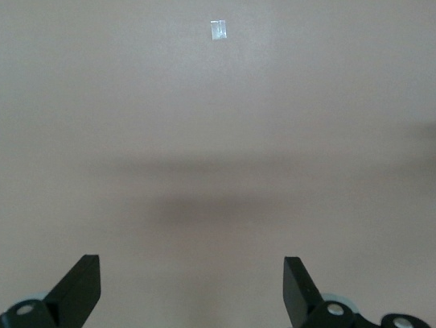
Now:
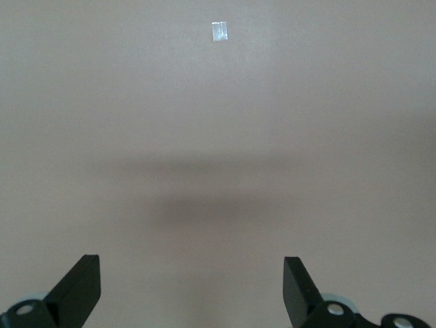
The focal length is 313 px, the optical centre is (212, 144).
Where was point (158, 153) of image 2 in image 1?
[158, 152]
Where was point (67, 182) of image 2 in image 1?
[67, 181]
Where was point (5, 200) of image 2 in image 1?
[4, 199]
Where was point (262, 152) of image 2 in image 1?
[261, 151]
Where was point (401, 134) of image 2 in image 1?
[401, 133]
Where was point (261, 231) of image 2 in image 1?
[260, 230]
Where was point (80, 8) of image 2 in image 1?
[79, 7]
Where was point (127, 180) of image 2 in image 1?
[126, 179]
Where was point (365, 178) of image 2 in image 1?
[365, 177]
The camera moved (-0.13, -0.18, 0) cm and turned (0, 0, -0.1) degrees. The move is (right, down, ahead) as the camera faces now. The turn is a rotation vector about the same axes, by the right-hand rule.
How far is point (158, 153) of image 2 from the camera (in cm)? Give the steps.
Match in image 1: (158, 152)
Lens distortion: small
With the camera's turn undone = (158, 152) rotated by (0, 0, 0.1) degrees = (158, 152)
Parallax in y = 152 - 153 = -1 px, too small to triangulate
Depth by eye ~ 56.4 cm
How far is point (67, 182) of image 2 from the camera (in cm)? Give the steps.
Match in image 1: (67, 181)
Lens distortion: small
With the camera's turn undone = (67, 181) rotated by (0, 0, 0.1) degrees = (67, 181)
Parallax in y = 181 - 182 = -1 px, too small to triangulate
Depth by eye ~ 57.6 cm
